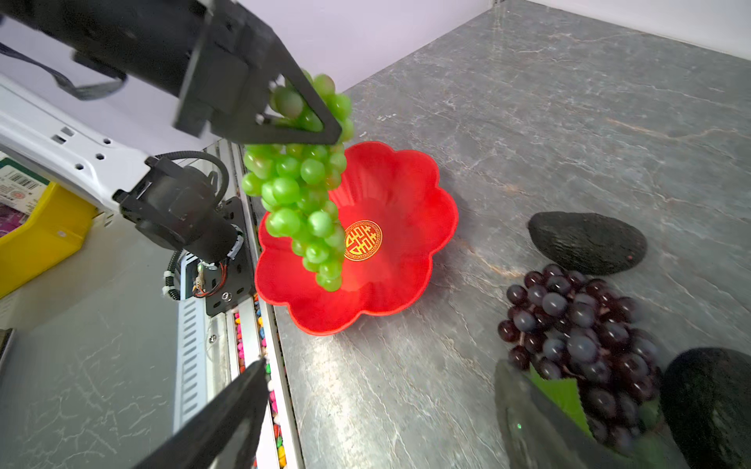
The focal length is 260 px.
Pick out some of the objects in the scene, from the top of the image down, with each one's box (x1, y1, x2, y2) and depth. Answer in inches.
red flower-shaped bowl: [255, 142, 458, 335]; 14.6 in
black avocado: [528, 212, 647, 275]; 9.4 in
dark purple grape bunch: [498, 264, 661, 454]; 8.5 in

